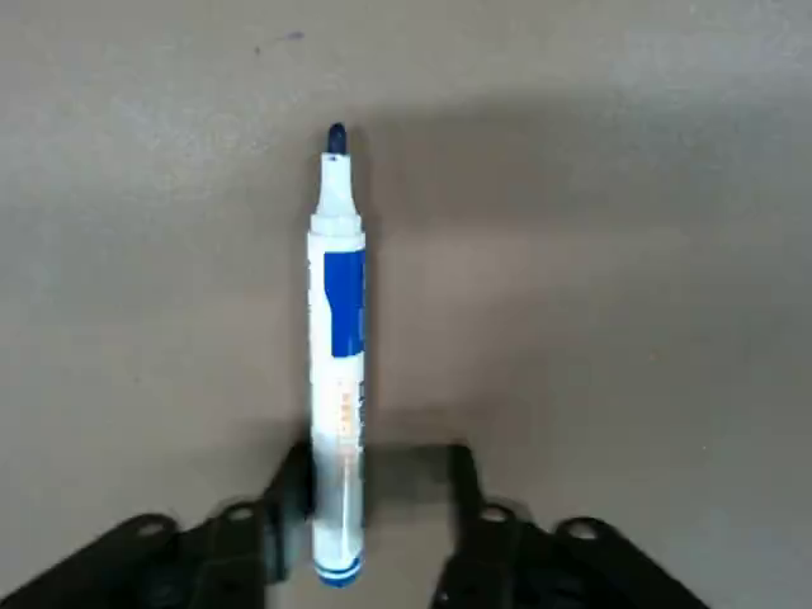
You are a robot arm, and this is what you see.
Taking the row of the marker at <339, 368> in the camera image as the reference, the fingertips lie below it.
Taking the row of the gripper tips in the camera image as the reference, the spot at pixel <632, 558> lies below it.
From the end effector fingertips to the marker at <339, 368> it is 4.5 centimeters.
